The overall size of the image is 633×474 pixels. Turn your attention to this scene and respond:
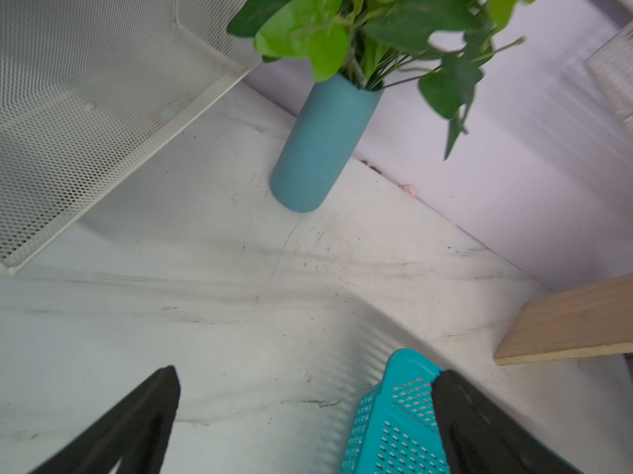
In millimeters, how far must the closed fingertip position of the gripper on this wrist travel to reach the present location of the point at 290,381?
267

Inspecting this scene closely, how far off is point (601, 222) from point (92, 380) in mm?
803

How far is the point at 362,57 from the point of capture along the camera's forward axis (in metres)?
0.258

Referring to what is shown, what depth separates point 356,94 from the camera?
28.7 centimetres

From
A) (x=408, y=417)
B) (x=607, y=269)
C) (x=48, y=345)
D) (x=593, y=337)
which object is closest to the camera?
(x=48, y=345)

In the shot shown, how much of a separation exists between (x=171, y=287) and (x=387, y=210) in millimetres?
406

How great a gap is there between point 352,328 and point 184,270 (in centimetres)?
24.6

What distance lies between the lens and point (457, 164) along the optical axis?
52.2 centimetres

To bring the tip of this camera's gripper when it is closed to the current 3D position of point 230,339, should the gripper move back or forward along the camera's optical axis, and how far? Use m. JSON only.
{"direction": "forward", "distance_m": 0.228}

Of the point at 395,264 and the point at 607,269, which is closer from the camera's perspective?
the point at 395,264

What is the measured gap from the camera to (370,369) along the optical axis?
1.258 ft

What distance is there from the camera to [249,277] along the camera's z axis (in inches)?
14.51

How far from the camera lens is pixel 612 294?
1.454 ft

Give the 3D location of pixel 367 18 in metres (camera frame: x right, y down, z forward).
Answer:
(0.035, -0.139, 0.181)

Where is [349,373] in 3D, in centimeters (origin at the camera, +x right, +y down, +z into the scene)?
(4.4, 17.4, 36.8)

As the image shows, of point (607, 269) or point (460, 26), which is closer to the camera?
point (460, 26)

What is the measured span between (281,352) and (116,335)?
183 millimetres

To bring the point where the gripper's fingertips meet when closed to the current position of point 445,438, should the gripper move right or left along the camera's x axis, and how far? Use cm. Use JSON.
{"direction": "right", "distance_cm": 4.5}

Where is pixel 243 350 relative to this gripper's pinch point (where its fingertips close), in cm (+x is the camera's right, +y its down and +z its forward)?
(-8.7, 8.1, 23.0)

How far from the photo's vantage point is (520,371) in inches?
19.92

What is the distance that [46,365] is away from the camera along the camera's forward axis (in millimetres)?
249

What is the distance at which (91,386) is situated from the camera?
25.6 centimetres

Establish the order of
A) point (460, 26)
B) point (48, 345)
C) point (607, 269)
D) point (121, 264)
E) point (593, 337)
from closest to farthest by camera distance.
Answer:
point (460, 26) < point (48, 345) < point (121, 264) < point (593, 337) < point (607, 269)

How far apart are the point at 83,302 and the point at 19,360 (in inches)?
2.48

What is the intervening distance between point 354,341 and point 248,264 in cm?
18.6

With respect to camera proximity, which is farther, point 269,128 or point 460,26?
point 269,128

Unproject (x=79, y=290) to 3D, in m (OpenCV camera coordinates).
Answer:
(-0.256, 0.055, 0.283)
